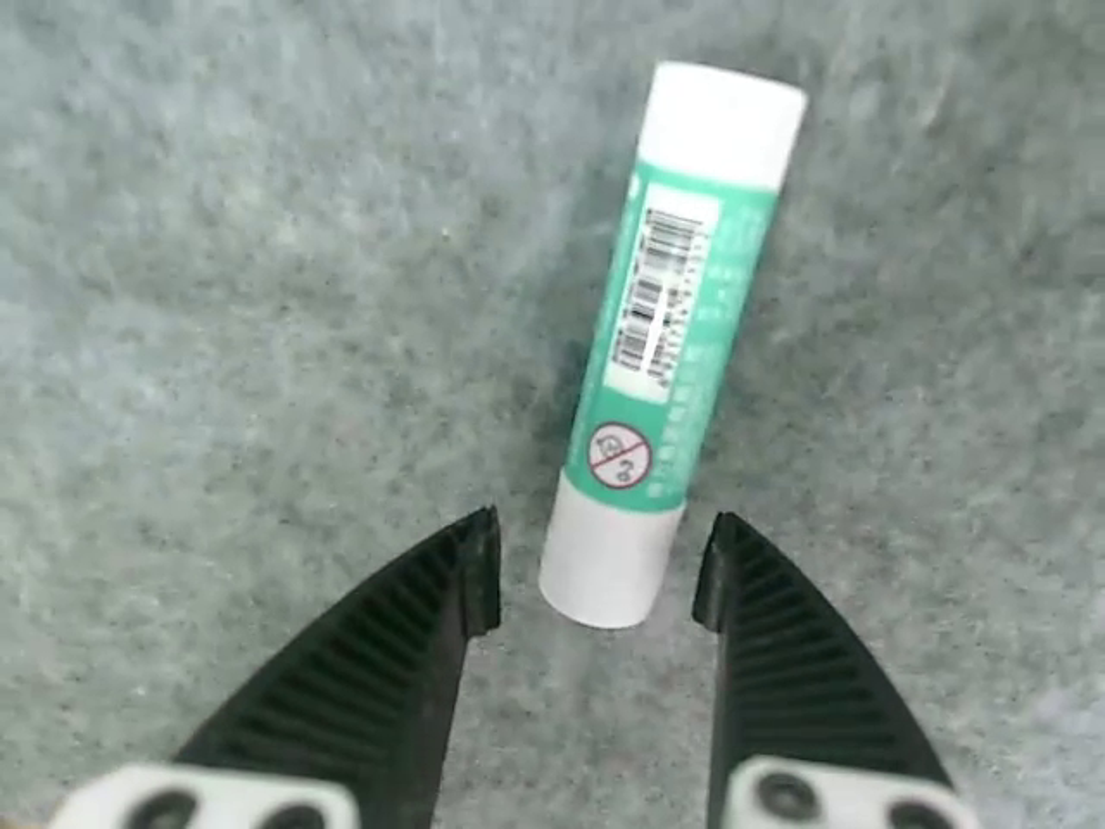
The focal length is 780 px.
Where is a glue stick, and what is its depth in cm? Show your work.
Pixel: (672, 330)
Edge pixels: (578, 620), (734, 72)
Size in pixels = √((734 - 578)² + (620 - 72)²) = 570 px
Actual size ≈ 8.8 cm
Depth = focal length · actual size / size in pixels = 780 · 8.8 / 570 = 12.0 cm
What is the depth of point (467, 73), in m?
0.114
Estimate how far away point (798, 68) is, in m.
0.114
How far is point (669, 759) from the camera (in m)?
0.161
